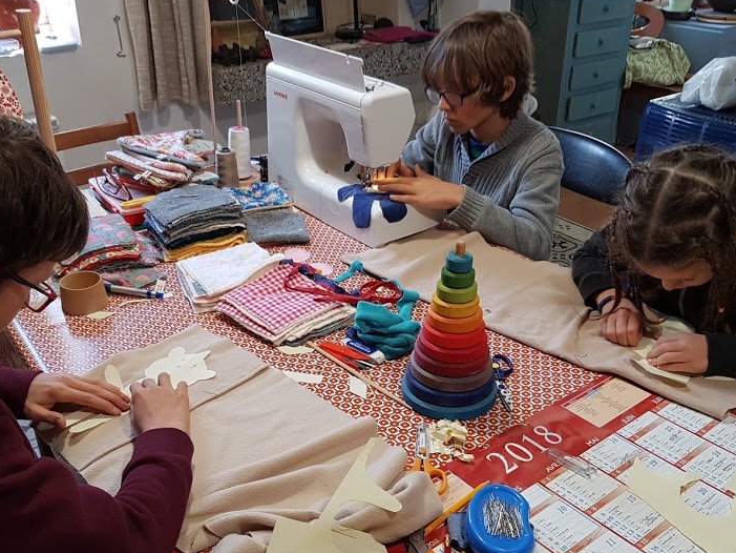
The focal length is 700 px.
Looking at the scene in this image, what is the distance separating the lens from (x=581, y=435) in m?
1.13

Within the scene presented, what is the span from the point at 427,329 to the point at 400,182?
2.20ft

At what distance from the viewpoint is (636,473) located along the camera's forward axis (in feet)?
3.44

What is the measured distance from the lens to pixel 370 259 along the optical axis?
1.69m

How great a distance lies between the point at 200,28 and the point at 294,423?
2.80 metres

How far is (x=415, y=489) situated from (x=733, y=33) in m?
5.01

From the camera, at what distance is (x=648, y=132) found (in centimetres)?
364

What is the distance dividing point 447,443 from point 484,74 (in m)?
1.07

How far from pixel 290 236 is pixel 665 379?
0.93 m

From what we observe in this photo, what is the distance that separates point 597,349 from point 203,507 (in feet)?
2.64

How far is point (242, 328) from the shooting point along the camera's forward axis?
56.0 inches

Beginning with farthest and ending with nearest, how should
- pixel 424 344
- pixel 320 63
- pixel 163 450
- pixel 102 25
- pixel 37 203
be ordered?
pixel 102 25 → pixel 320 63 → pixel 424 344 → pixel 163 450 → pixel 37 203

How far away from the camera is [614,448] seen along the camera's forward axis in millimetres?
1106

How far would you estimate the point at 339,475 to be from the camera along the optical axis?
993mm

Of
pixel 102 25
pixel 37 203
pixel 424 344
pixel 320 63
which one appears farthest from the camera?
pixel 102 25

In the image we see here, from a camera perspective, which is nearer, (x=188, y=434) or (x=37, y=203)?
(x=37, y=203)

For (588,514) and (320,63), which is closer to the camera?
(588,514)

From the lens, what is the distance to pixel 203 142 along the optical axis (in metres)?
2.10

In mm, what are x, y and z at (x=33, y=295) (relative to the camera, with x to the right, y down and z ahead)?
(-753, 43, 1524)

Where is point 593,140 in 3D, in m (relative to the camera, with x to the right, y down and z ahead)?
(0.65, -0.39, 2.09)

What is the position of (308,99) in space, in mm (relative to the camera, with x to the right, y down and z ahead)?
(-157, -457, 1828)

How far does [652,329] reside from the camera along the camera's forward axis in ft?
4.59

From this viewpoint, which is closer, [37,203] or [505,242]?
[37,203]
